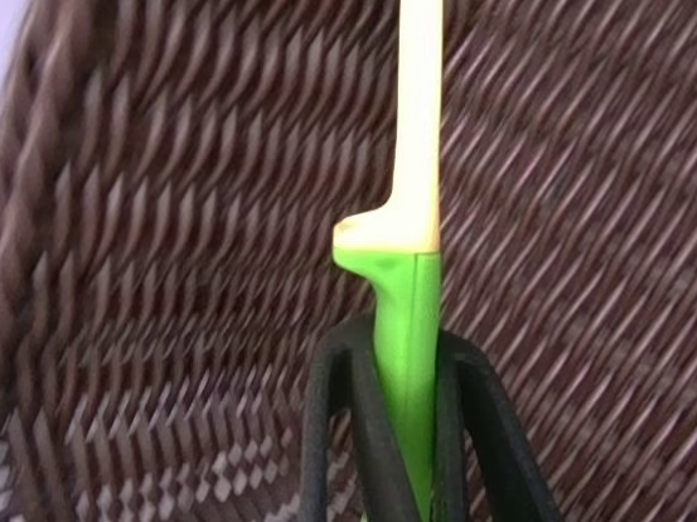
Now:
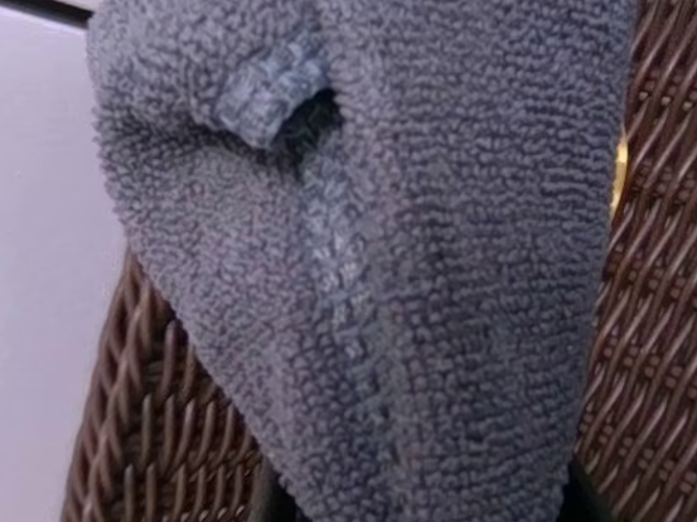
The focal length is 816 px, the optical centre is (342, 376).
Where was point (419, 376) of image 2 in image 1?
moved
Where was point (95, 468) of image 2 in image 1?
out of view
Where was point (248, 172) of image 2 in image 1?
out of view
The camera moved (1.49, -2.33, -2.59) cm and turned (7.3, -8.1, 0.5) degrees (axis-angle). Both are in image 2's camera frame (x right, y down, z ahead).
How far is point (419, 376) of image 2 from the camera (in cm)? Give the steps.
Same point in image 1: it moved, so can't triangulate
Depth ≈ 5.7 cm
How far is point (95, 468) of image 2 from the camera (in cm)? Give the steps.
Same point in image 1: out of view, so can't triangulate
Depth ≈ 18.8 cm
